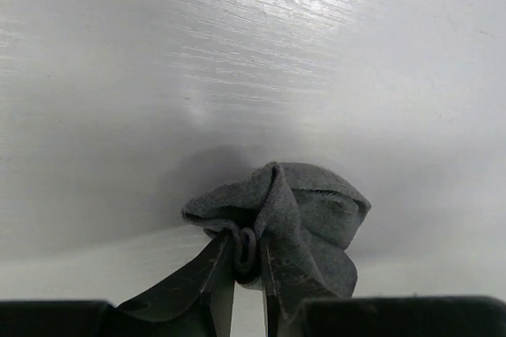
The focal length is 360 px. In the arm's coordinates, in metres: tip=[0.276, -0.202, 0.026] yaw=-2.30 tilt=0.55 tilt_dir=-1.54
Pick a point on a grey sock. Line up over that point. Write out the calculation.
Grey sock: pixel (296, 202)
Spot straight below the gripper: (247, 236)
Gap right in the picture ≈ 0.024 m
Gap up in the picture ≈ 0.009 m
Picture right, in the arm's axes = (cos(yaw), sin(yaw)) = (cos(-2.30), sin(-2.30)) = (-0.666, -0.746)
Picture up, in the arm's axes = (-sin(yaw), cos(yaw)) = (0.746, -0.666)
Move = gap right * picture right + gap up * picture up = 0.024 * (-0.666, -0.746) + 0.009 * (0.746, -0.666) = (-0.009, -0.024) m
Target = tip + move = (0.276, -0.202) + (-0.009, -0.024) = (0.267, -0.226) m
Length of the move = sqrt((-0.009)^2 + (-0.024)^2) = 0.026 m
Lined up already (within 0.02 m)? 0.026 >= 0.02, so no
